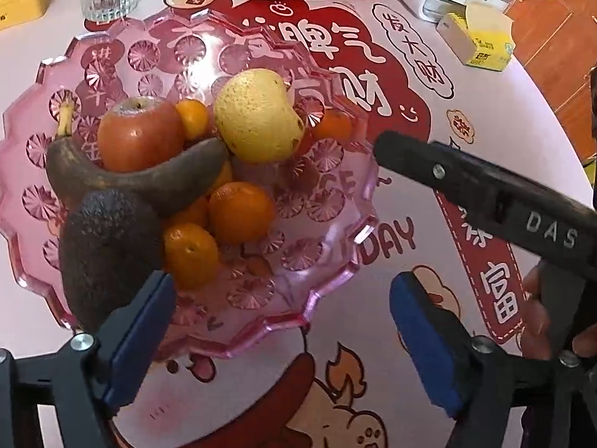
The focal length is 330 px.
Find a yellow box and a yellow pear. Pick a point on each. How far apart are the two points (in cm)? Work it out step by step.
Yellow box: at (477, 40), depth: about 45.2 cm
Yellow pear: at (257, 116), depth: about 21.4 cm
Gap in the image plane: about 41.3 cm
Depth gap = 45.2 - 21.4 = 23.8 cm
Total distance = sqrt(gap in the image plane^2 + depth gap^2) = sqrt(41.3^2 + 23.8^2) = 47.7 cm
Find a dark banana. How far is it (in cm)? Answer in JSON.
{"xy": [131, 180], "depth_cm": 18.3}
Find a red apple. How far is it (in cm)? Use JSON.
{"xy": [138, 133], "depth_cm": 21.1}
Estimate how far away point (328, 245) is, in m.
0.207
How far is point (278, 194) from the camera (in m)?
0.261
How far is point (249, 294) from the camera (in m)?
0.190
